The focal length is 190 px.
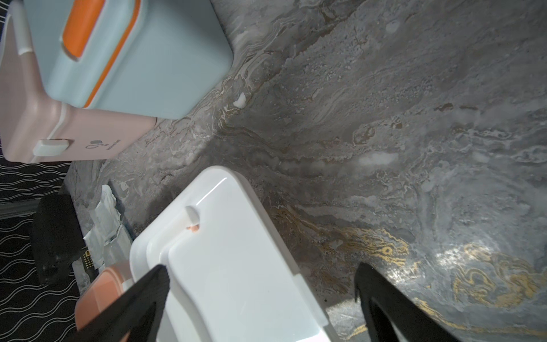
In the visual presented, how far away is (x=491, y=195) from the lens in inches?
5.97

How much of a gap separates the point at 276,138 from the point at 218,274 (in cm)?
15.4

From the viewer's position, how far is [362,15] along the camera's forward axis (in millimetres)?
189

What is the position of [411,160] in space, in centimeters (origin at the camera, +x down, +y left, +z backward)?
(-0.6, -13.4, -17.5)

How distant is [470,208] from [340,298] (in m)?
0.146

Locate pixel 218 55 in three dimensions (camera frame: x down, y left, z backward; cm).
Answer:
(-13.2, 5.8, -24.3)

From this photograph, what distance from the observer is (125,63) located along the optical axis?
0.189 m

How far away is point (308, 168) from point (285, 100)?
0.269 ft

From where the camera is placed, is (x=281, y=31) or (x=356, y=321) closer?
(x=356, y=321)

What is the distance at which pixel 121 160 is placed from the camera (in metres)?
0.434

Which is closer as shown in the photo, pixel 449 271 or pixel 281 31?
pixel 449 271

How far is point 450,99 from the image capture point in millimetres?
161

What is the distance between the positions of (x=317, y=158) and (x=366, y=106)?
6.8 centimetres

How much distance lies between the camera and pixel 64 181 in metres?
0.624

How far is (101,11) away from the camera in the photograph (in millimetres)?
149

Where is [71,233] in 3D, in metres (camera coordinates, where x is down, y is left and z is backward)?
(0.183, 0.569, -0.562)

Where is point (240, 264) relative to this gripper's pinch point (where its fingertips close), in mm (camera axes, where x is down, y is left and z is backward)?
(33, 23, -81)

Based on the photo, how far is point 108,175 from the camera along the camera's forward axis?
46.9 centimetres

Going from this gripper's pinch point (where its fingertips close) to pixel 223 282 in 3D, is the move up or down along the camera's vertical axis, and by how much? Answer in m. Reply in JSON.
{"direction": "down", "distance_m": 0.055}

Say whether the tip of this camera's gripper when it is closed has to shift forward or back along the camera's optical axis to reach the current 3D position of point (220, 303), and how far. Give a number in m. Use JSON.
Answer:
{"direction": "forward", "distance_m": 0.097}

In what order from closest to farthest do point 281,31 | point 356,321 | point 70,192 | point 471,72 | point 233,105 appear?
1. point 471,72
2. point 356,321
3. point 281,31
4. point 233,105
5. point 70,192

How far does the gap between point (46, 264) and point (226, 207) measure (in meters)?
0.777

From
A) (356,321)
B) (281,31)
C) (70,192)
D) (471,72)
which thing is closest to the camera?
(471,72)

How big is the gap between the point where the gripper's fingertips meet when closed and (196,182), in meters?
0.113

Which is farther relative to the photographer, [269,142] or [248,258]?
[269,142]

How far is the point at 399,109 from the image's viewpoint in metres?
0.178
